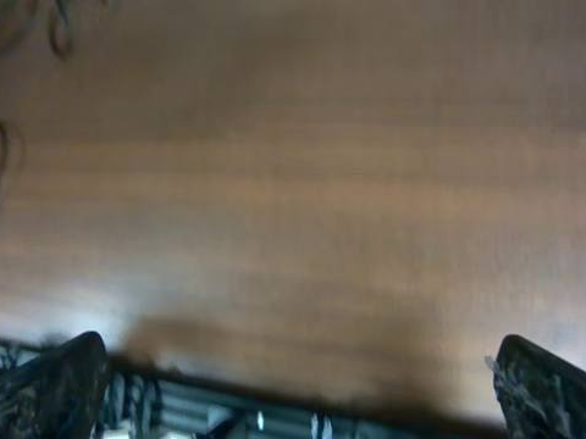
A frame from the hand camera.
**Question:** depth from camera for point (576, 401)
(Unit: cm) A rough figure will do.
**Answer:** 7 centimeters.

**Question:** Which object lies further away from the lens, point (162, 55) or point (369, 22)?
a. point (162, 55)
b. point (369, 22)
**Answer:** a

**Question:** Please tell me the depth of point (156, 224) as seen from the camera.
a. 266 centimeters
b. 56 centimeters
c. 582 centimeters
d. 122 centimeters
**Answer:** b

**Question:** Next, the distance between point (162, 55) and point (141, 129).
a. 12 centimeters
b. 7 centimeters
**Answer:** a

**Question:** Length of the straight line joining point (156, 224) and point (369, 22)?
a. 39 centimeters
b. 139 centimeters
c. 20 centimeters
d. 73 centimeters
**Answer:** a

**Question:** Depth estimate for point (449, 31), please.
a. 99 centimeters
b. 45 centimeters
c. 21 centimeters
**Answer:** b

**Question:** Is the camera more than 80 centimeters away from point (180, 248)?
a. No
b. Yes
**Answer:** a

